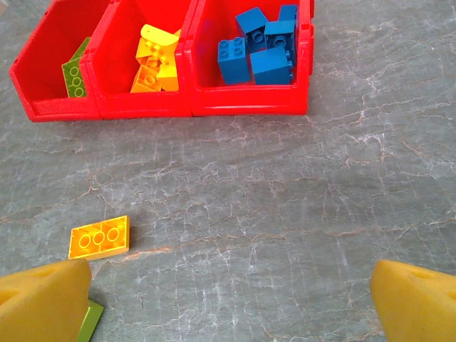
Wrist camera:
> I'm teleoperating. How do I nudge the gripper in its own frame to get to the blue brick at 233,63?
0.1 in to the right; 1.6 in up; 10.4 in forward.
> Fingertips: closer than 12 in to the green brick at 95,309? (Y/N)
Y.
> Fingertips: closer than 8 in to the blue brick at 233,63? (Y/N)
N.
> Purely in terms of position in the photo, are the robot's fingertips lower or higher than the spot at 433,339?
Higher.
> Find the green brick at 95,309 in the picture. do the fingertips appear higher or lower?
Higher.
